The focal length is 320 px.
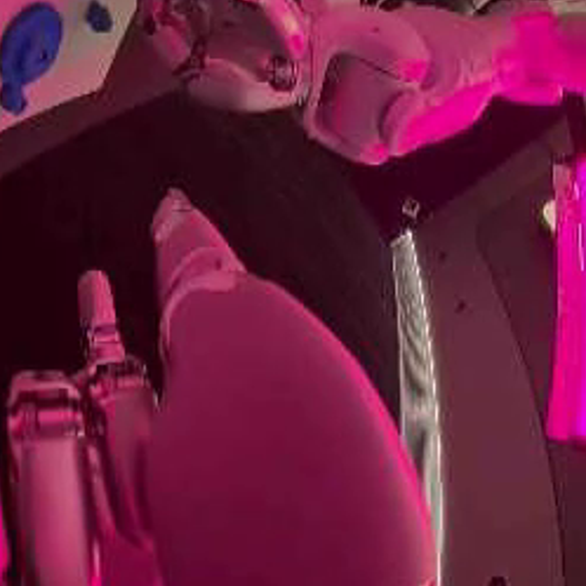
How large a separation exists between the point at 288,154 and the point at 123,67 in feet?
5.156

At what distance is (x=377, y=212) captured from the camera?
2.819 m

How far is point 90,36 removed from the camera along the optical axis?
0.762 feet

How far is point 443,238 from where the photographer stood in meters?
2.416

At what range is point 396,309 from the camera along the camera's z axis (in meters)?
2.264

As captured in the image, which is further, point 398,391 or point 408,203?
point 408,203

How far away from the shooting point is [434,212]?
267.6cm

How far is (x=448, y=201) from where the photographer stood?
259.8 cm

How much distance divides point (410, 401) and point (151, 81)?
1703 millimetres

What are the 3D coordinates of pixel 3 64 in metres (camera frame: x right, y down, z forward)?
(-0.189, -0.145, 0.143)

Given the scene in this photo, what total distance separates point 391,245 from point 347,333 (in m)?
1.542

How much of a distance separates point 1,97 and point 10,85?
13 mm

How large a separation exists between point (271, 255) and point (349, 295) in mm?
592

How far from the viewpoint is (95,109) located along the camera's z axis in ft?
1.154

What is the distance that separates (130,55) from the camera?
1.103 feet

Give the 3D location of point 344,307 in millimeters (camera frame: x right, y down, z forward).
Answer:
(257, 52, 1603)

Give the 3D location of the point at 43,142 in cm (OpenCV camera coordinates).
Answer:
(-27.9, -15.7, 28.2)

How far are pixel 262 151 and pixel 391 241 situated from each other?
65.52 inches

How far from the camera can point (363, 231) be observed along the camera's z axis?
2.334 meters
